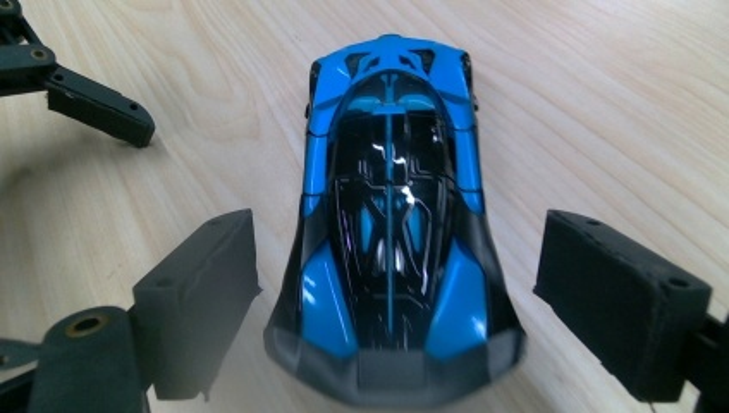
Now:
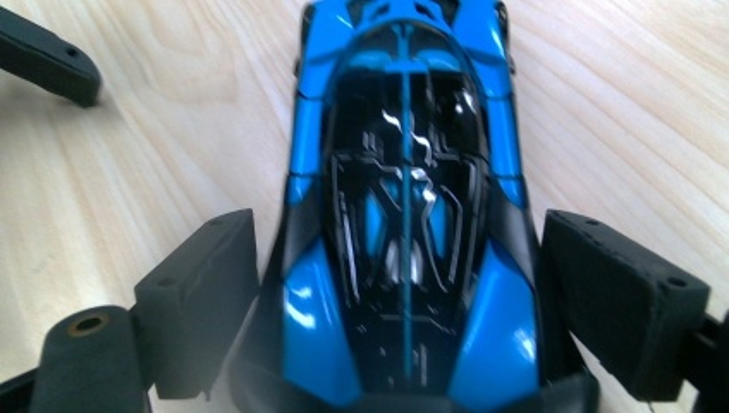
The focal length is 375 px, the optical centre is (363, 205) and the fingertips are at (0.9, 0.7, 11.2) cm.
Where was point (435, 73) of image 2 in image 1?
[412, 113]
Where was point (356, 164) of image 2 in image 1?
[353, 185]
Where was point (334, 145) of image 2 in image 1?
[336, 171]
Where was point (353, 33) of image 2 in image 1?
[351, 82]
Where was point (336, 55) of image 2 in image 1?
[337, 101]
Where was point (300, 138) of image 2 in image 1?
[310, 166]
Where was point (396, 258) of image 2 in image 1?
[383, 253]
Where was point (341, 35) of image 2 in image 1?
[341, 84]
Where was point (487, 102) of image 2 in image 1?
[455, 133]
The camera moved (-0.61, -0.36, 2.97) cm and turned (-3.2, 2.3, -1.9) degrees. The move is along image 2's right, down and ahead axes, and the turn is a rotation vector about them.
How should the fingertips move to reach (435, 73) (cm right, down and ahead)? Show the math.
In image 1: (412, 113)
Lens distortion: small
With the camera's turn undone = (412, 113) rotated by (3.2, -2.3, 1.9) degrees = (401, 92)
Disparity in x = 401 − 435 = -34 px
Pixels from centre = 401 − 363 = 38 px
Depth = (focal length × move right − pixels from centre × move ahead) / disparity = (375 × (-0.61) − 38 × 2.97) / (-34) = (-228.75 − 112.86) / (-34) = -341.61 / (-34) = 10.0 cm
Right of the camera = (x − centre x) × depth / focal length = (435 − 363) × 10.0 / 375 = 1.9 cm
Down from the camera = (y − centre y) × depth / focal length = (73 − 205) × 10.0 / 375 = -3.5 cm
Offset = (right, down, depth) − fingertips = (1.9, -3.5, 10.0) − (0.9, 0.7, 11.2) = (1.0, -4.2, -1.2) cm
Would the fingertips close on that exact spot? no
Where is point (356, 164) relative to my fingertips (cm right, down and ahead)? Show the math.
In image 1: (353, 185)
Lens distortion: small
With the camera's turn undone = (353, 185) rotated by (3.2, -2.3, 1.9) degrees = (339, 163)
Disparity in x = 339 − 356 = -17 px
Pixels from centre = 339 − 363 = -24 px
Depth = (focal length × move right − pixels from centre × move ahead) / disparity = (375 × (-0.61) − (-24) × 2.97) / (-17) = (-228.75 − (-71.28)) / (-17) = -157.47 / (-17) = 9.3 cm
Right of the camera = (x − centre x) × depth / focal length = (356 − 363) × 9.3 / 375 = -0.2 cm
Down from the camera = (y − centre y) × depth / focal length = (164 − 205) × 9.3 / 375 = -1.0 cm
Offset = (right, down, depth) − fingertips = (-0.2, -1.0, 9.3) − (0.9, 0.7, 11.2) = (-1.1, -1.7, -1.9) cm
Would the fingertips close on that exact spot? no
